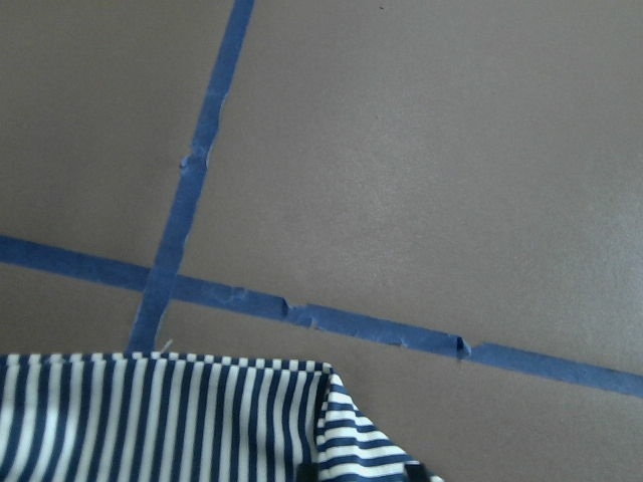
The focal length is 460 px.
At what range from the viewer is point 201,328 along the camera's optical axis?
0.177m

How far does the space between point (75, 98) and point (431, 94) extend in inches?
6.94

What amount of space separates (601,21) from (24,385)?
1.295 ft

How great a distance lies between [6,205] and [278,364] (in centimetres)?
12.0

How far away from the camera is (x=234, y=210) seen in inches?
7.85

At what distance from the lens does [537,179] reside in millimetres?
251

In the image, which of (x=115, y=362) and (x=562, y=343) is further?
(x=562, y=343)

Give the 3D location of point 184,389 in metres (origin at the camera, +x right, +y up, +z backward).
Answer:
(-0.050, -0.054, -0.167)

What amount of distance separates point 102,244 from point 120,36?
0.106 m

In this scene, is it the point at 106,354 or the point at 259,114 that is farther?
the point at 259,114

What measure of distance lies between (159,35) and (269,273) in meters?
0.130

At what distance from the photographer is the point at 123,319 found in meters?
0.172

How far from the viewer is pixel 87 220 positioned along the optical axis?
0.597 feet

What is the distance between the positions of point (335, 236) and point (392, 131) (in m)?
0.070

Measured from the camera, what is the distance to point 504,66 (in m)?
0.280

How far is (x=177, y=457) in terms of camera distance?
15.9 cm

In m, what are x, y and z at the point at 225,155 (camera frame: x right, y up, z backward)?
(-0.044, 0.038, -0.209)

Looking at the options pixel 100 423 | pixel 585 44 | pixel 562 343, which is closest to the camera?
pixel 100 423

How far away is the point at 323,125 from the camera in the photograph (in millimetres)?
229

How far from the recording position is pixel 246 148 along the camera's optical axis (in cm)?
21.3

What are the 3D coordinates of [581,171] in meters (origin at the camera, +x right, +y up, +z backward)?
(0.146, 0.039, -0.262)

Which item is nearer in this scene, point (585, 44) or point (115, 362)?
point (115, 362)

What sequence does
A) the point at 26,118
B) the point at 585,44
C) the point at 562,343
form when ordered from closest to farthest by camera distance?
1. the point at 26,118
2. the point at 562,343
3. the point at 585,44
